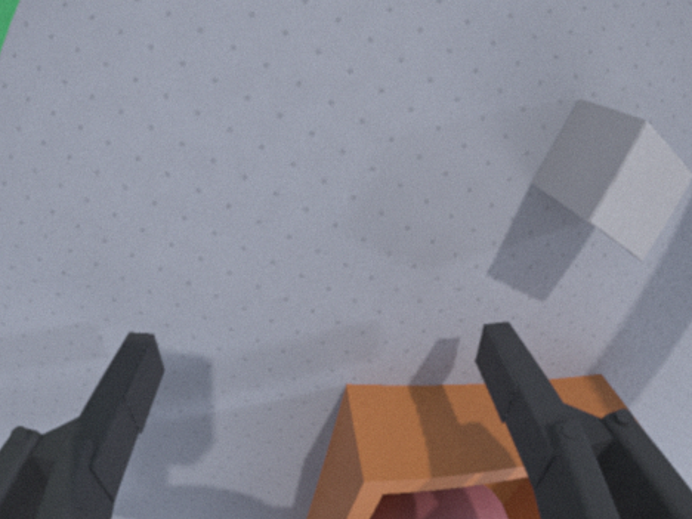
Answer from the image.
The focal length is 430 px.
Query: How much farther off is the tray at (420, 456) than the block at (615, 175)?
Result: about 1.3 inches
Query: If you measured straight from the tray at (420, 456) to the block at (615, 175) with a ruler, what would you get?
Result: about 3.8 inches
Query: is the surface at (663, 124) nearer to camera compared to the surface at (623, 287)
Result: yes
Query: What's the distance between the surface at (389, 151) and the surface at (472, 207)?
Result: about 1.2 inches
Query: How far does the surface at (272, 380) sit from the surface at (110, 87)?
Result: about 4.1 inches
